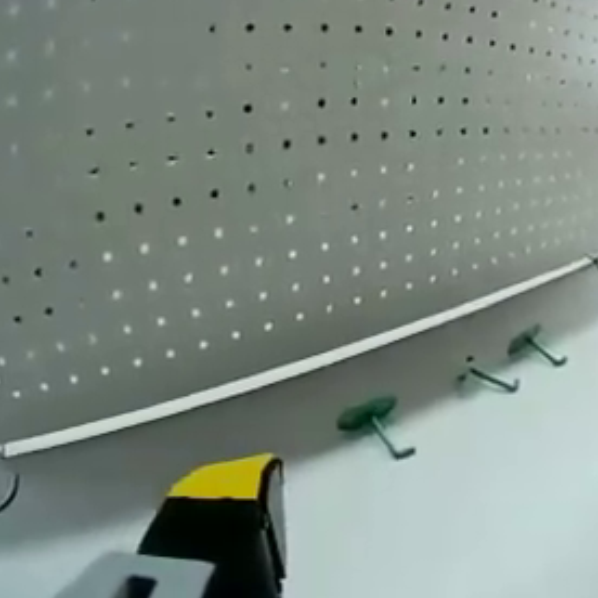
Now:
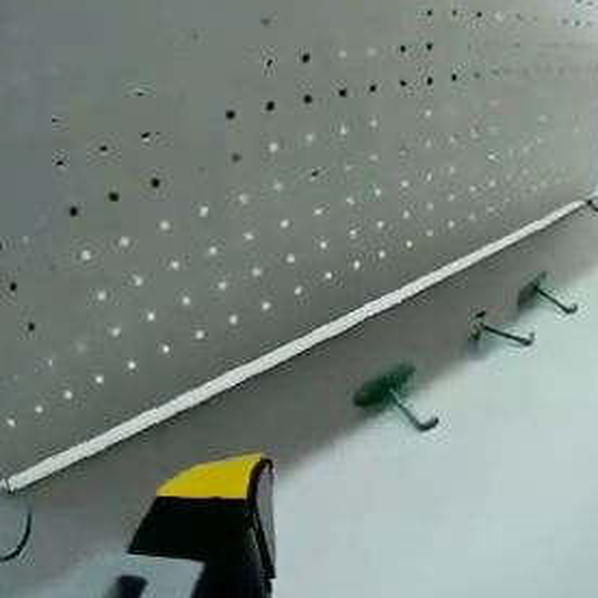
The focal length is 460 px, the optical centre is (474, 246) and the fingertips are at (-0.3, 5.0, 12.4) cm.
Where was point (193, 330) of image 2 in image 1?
[198, 340]
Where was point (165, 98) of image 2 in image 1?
[192, 125]
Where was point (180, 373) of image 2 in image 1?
[181, 378]
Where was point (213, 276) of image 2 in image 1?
[222, 293]
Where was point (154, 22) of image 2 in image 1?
[186, 56]
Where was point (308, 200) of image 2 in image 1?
[317, 235]
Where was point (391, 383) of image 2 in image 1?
[374, 413]
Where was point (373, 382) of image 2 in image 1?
[357, 410]
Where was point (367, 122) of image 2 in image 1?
[377, 167]
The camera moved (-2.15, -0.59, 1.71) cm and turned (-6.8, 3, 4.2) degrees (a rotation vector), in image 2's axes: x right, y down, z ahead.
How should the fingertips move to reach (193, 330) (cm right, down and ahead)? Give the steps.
Match in image 1: (198, 340)
Lens distortion: too large to triangulate
Depth ≈ 25.1 cm
Right of the camera ≈ -17.9 cm
Down from the camera ≈ 5.4 cm
Offset = (right, down, depth) - fingertips = (-17.9, 5.4, 25.1) - (-0.3, 5.0, 12.4) = (-17.6, 0.4, 12.7) cm
Between the fingers? no
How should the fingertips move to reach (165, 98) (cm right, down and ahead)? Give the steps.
Match in image 1: (192, 125)
Lens distortion: too large to triangulate
Depth ≈ 19.5 cm
Right of the camera ≈ -16.4 cm
Down from the camera ≈ -7.9 cm
Offset = (right, down, depth) - fingertips = (-16.4, -7.9, 19.5) - (-0.3, 5.0, 12.4) = (-16.1, -12.9, 7.1) cm
Between the fingers? no
